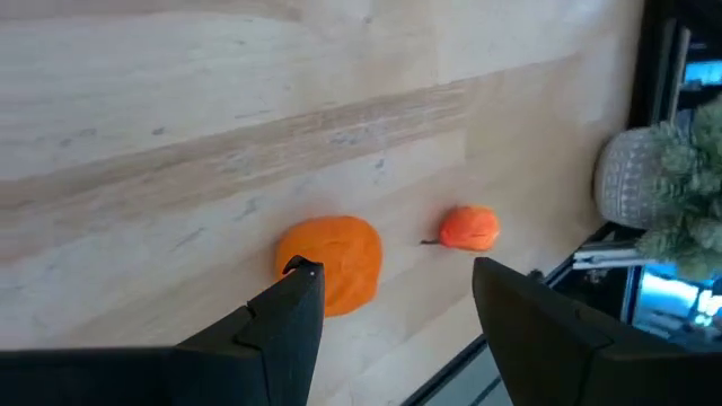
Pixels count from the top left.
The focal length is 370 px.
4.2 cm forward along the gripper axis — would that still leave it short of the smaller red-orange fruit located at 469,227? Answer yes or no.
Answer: yes
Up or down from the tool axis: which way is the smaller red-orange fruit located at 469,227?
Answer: down
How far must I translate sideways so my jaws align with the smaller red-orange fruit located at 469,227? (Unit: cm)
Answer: 4.8 cm right
